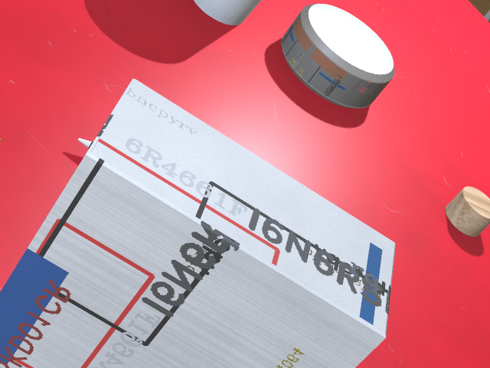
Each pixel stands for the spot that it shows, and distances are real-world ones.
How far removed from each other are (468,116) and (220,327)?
615 mm

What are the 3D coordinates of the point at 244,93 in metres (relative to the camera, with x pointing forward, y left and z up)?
(0.664, 0.000, 0.061)

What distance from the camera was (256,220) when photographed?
25.8cm

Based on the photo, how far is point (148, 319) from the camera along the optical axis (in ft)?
0.88

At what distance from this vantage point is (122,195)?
0.805 feet

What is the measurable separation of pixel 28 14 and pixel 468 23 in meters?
0.54

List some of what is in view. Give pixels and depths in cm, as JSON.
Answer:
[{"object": "cylinder", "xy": [469, 211], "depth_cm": 68.3}]

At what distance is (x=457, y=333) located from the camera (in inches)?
23.73

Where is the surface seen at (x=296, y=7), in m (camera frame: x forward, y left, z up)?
(0.803, -0.042, 0.145)

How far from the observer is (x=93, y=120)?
0.56 metres

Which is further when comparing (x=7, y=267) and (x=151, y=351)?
(x=7, y=267)

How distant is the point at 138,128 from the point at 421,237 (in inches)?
16.92

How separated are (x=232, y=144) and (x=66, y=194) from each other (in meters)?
0.05

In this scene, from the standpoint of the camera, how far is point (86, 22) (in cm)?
62.1

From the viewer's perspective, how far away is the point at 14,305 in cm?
27.4

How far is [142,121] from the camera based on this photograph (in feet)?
0.86

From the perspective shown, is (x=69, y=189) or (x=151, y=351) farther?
(x=151, y=351)

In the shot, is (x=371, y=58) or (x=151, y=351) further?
(x=371, y=58)
